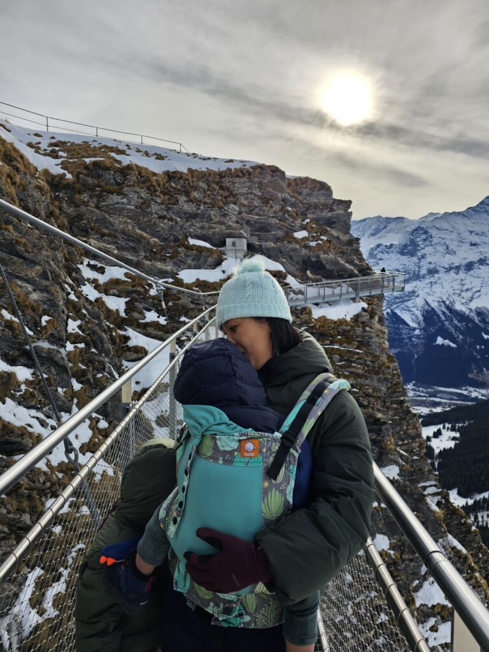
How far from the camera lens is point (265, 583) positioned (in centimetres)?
112

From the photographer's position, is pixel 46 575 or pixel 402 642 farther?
pixel 46 575

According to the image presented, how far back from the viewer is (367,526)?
3.81 ft

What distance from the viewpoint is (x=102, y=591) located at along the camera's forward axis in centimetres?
142

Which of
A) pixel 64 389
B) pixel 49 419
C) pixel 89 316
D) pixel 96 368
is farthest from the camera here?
pixel 89 316

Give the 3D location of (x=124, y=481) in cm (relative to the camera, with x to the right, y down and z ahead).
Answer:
(-50, 65, 163)

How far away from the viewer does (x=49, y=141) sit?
27047 millimetres

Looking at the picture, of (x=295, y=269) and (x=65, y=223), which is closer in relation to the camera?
(x=65, y=223)

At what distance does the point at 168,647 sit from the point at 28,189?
15.0 m

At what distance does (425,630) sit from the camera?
1254 centimetres

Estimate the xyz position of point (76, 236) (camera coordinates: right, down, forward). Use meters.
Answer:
(-8.59, -4.58, 19.88)

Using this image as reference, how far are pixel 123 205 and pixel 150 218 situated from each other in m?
1.62

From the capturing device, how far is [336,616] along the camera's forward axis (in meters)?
2.64

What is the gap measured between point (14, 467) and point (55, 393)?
6851 millimetres

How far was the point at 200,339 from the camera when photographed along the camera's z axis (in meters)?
6.16

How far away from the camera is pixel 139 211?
75.0 feet

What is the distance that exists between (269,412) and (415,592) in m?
19.0

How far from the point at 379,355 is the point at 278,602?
2256cm

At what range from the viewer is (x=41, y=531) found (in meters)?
1.49

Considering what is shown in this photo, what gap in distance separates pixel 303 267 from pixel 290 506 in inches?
1090

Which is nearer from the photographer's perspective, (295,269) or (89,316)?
(89,316)

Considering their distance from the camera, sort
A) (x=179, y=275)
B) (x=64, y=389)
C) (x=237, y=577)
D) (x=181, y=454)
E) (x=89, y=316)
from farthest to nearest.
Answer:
(x=179, y=275), (x=89, y=316), (x=64, y=389), (x=181, y=454), (x=237, y=577)

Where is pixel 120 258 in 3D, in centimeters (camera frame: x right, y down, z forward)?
(-652, -355, 2033)
